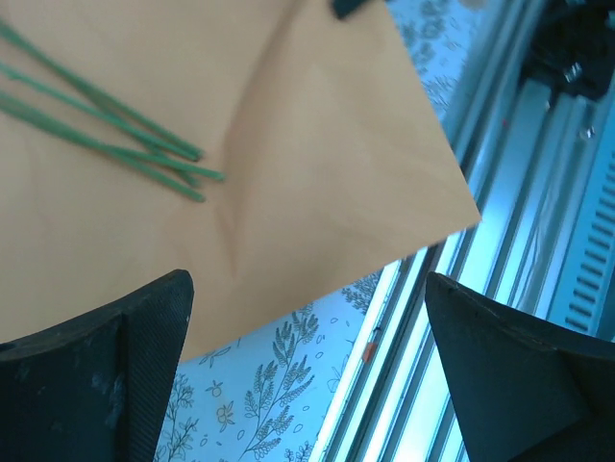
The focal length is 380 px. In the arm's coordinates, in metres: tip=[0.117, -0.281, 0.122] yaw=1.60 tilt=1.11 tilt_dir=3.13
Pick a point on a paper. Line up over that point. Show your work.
Paper: pixel (304, 103)
Where the gripper would land: (296, 298)
Error right in the picture ≈ 0.004 m
Error up in the picture ≈ 0.147 m
Picture right, in the arm's axes = (cos(yaw), sin(yaw)) = (cos(1.60), sin(1.60)) = (-0.029, 1.000)
Picture up, in the arm's axes = (-sin(yaw), cos(yaw)) = (-1.000, -0.029)
Move = error right · picture right + error up · picture up = 0.004 · (-0.029, 1.000) + 0.147 · (-1.000, -0.029) = (-0.147, 0.000) m
New position = tip + move = (0.117, -0.281) + (-0.147, 0.000) = (-0.030, -0.281) m
Length of the move = √((-0.147)² + 0.000²) = 0.147 m
Already lined up (within 0.02 m)? 0.147 ≥ 0.02, so no
